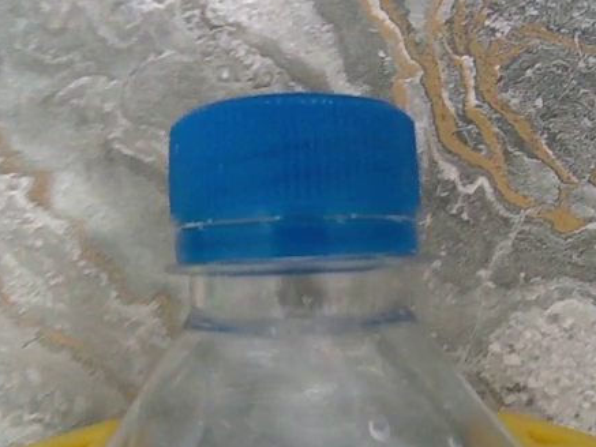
The Euclidean distance from the blue cap @ (295, 179) to the surface at (8, 90) measures 6.4 cm.
Between the surface at (482, 72) and the surface at (563, 305), the distance is 4.6 cm.
The depth at the blue cap @ (295, 179) is 7.5 cm.
When the surface at (366, 205) and the surface at (482, 72) are compared by distance to the camera, the closer is the surface at (366, 205).
The distance between the lens and the surface at (8, 90) is 10.2 cm.
Along the camera's viewing axis, the surface at (92, 218) is 10.0 cm out.
From the viewpoint of this photo, the surface at (428, 97) is 9.9 cm away.
